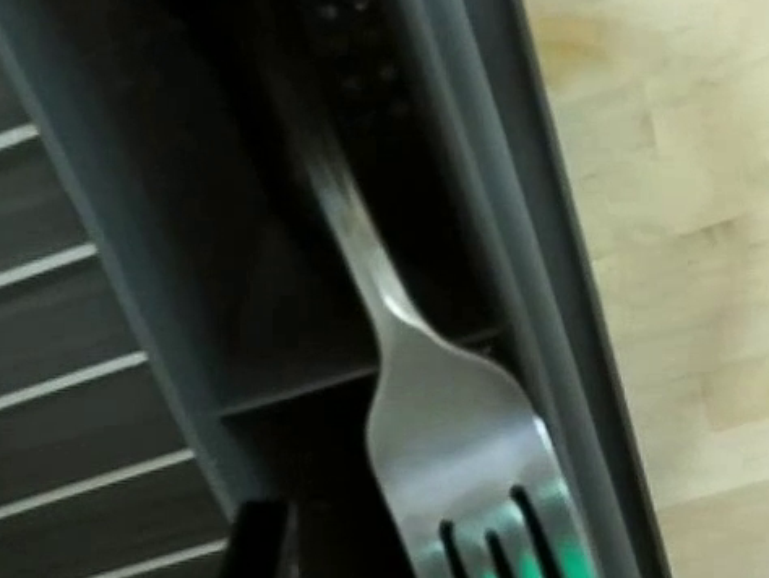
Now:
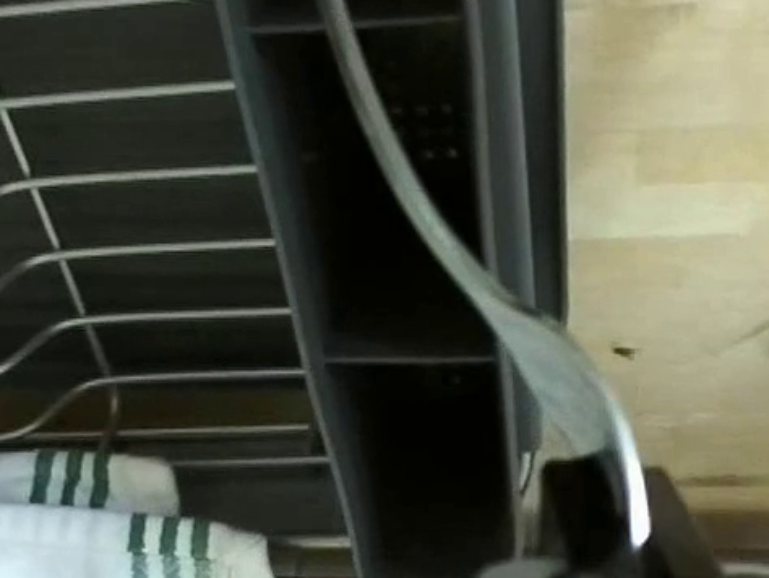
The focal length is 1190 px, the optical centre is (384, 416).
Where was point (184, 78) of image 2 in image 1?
[149, 455]
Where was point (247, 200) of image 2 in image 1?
hidden
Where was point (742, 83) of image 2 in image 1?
out of view
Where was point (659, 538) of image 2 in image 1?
on the gripper
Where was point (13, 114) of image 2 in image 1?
out of view
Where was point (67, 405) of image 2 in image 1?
out of view
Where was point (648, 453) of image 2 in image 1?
out of view
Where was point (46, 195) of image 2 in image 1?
out of view
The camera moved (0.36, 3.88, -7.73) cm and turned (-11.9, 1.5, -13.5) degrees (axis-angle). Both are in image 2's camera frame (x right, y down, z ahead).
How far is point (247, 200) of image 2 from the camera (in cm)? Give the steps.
Same point in image 1: hidden, so can't triangulate
Depth ~ 41.4 cm
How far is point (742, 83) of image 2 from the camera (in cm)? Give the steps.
Same point in image 1: out of view, so can't triangulate
Depth ~ 41.6 cm
